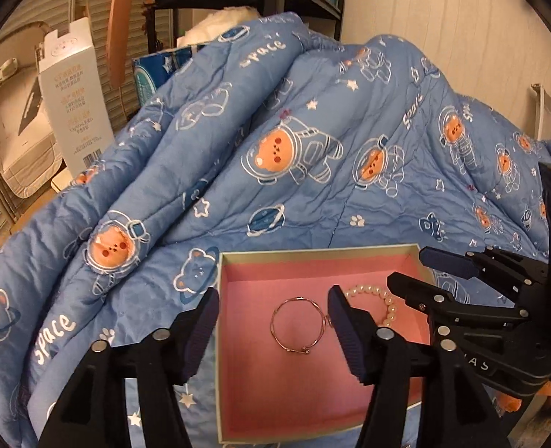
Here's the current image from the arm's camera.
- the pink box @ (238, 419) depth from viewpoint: 13.0 cm
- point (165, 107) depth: 26.3 cm
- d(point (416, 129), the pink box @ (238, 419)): 42.4 cm
